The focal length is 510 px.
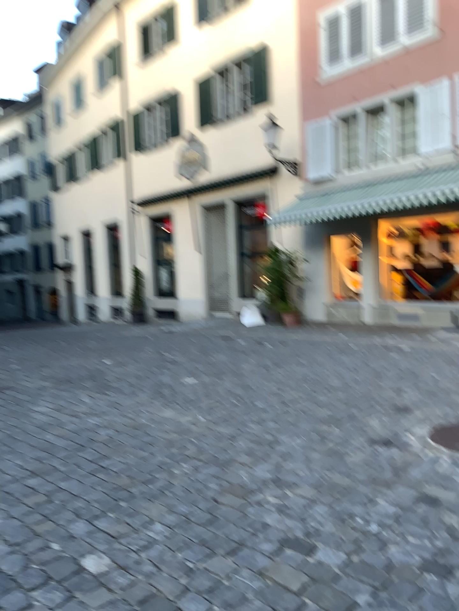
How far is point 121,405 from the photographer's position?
488 cm

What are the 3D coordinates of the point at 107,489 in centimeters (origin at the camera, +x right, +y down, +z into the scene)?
(-71, 112, 299)

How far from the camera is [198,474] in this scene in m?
3.19

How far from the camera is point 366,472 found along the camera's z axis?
3203mm

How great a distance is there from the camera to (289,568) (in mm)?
2180

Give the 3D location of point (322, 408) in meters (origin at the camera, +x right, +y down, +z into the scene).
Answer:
(0.86, 1.00, 4.62)

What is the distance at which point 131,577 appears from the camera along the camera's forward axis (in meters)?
2.14

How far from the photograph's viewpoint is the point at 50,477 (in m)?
3.18

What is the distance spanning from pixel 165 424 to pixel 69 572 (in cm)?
210

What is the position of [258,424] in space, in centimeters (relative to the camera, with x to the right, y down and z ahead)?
(25, 105, 423)

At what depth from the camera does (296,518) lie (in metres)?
2.62

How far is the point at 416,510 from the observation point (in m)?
2.70

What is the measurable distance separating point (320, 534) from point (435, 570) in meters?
0.52

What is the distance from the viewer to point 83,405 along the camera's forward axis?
489cm

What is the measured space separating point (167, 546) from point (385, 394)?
3.16 m
